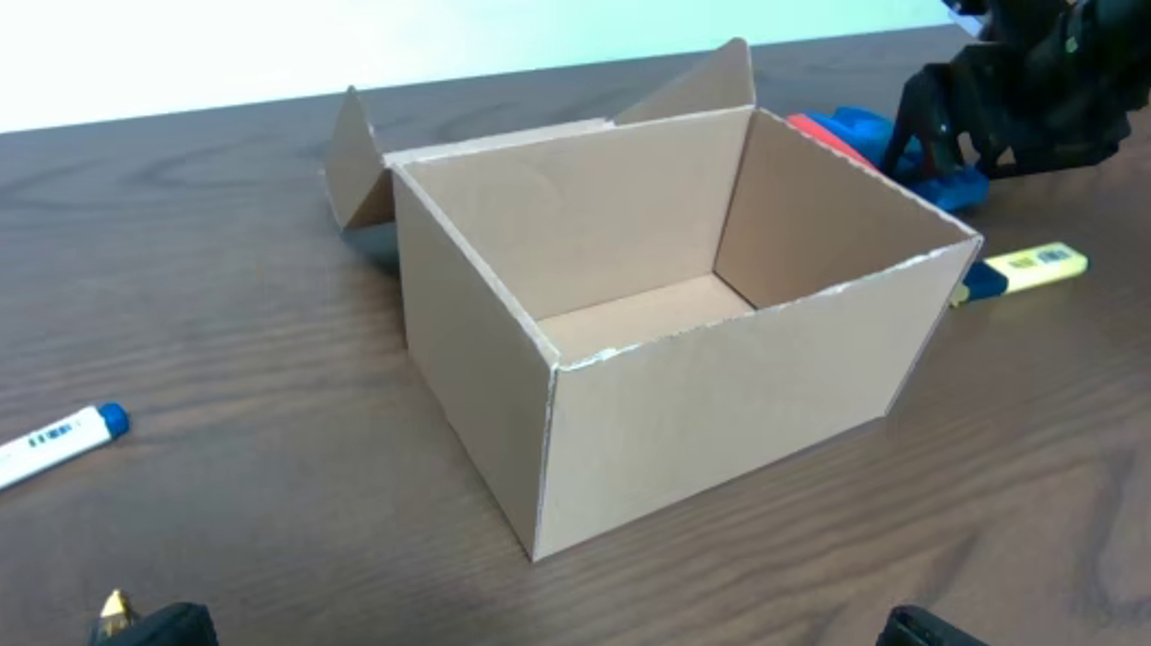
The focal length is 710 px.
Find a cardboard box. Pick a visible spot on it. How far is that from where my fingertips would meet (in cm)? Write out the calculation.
Where the fingertips would meet: pixel (532, 645), depth: about 9.5 cm
Cardboard box: pixel (678, 276), depth: about 40.6 cm
Forward = object depth - fingertip depth = 40.6 - 9.5 = 31.1 cm
Right of the fingertips: about 8.0 cm
Down from the fingertips: about -10.1 cm
Total distance = sqrt(forward^2 + right^2 + down^2) = sqrt(31.1^2 + 8.0^2 + (-10.1)^2) = 33.7 cm
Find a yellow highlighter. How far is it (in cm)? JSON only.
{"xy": [1018, 271], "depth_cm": 41.5}
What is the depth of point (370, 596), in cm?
25.3
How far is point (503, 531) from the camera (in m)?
0.277
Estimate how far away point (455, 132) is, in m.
0.537
